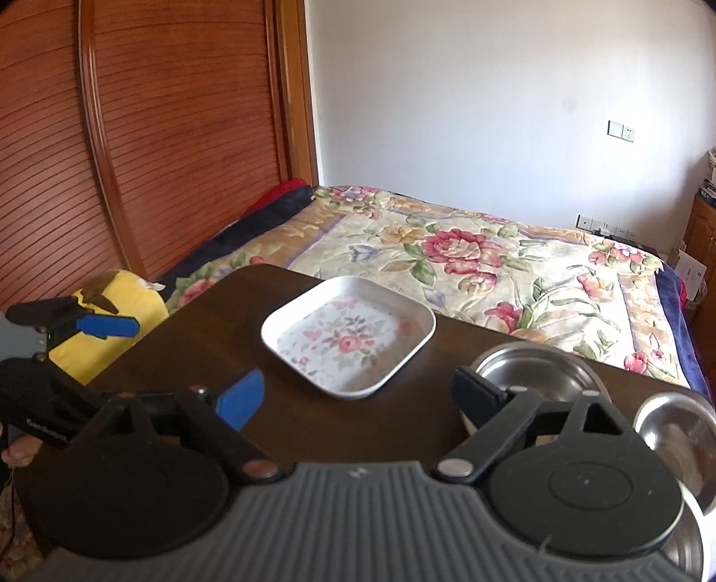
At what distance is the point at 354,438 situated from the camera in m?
0.248

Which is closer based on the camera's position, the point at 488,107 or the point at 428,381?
the point at 428,381

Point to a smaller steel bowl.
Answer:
(680, 429)

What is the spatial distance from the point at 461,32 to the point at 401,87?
523 millimetres

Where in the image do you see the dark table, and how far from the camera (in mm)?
(189, 341), 345 mm

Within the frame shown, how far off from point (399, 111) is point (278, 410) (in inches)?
78.91

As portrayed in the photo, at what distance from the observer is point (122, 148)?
2.052 feet

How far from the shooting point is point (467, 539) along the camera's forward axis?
3.9 centimetres

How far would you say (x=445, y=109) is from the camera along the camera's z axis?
5.507 ft

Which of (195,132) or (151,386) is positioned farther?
(195,132)

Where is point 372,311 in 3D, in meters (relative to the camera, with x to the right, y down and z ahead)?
(0.012, 0.018, 0.369)

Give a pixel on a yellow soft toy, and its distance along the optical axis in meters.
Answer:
[116,291], 0.551 meters

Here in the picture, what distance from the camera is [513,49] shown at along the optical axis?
128.1 centimetres

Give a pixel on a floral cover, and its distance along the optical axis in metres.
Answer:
[469, 250], 1.013 metres

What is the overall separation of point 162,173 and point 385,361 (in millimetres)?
849

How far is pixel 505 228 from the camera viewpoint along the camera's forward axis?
44.67 inches

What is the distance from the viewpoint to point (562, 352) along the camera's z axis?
0.249m

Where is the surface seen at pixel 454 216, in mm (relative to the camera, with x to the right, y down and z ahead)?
(361, -308, 1223)

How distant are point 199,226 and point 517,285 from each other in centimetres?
98.2

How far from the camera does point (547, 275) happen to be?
0.891 metres

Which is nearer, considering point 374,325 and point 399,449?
point 399,449
